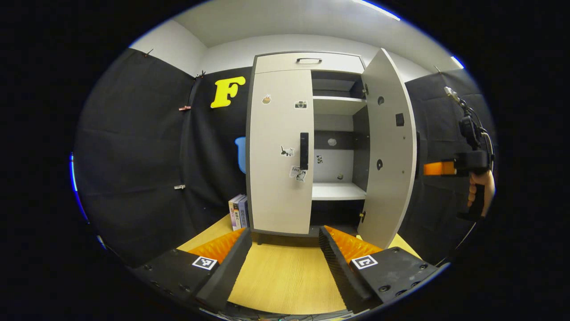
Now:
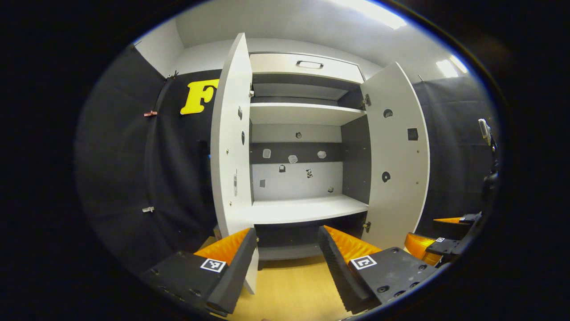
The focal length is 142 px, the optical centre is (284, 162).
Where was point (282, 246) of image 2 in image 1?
hidden
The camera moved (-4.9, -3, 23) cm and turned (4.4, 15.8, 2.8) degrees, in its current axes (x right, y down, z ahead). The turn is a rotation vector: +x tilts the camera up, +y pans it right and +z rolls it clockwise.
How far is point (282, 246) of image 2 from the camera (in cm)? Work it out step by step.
Match in image 1: hidden, so can't triangulate
Depth by eye ≈ 47.7 cm
